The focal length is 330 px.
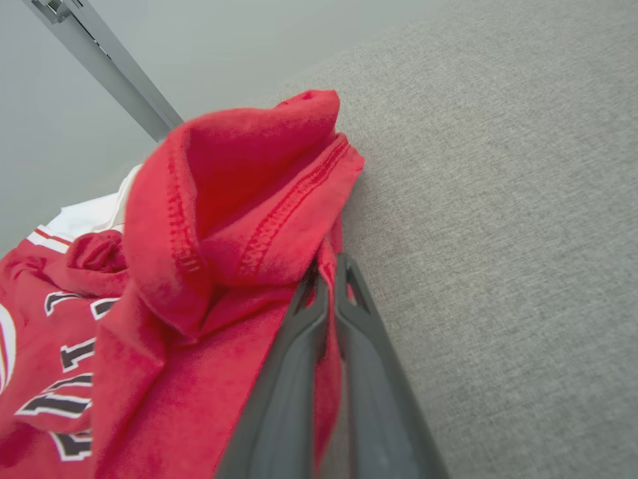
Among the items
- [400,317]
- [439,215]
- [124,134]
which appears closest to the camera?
[400,317]

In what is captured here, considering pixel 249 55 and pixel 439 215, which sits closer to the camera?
pixel 439 215

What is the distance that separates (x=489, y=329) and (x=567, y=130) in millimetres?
113

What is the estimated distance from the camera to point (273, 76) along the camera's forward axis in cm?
59.1

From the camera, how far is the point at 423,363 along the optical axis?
123mm

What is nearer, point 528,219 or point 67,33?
point 528,219

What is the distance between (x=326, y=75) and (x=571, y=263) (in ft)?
0.788

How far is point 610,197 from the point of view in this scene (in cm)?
13.4

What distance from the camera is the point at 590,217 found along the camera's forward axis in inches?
5.20

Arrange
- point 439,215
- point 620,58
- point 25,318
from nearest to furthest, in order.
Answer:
1. point 439,215
2. point 620,58
3. point 25,318

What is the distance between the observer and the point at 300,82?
0.294 meters

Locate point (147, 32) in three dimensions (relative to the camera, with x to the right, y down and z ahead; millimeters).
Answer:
(-267, -324, 501)

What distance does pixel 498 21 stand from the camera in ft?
0.795

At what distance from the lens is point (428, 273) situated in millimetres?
141

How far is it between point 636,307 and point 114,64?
691mm

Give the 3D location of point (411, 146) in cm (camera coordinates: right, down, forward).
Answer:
(5.4, -5.3, 18.9)

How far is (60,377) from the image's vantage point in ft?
0.516

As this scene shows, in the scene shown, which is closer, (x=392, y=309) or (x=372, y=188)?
(x=392, y=309)

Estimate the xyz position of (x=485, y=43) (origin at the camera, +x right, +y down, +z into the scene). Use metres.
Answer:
(0.119, -0.139, 0.229)

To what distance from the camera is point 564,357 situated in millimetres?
109

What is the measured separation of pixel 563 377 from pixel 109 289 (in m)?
0.188

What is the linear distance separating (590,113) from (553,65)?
5.0 centimetres

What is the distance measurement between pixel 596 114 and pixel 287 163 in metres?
0.157
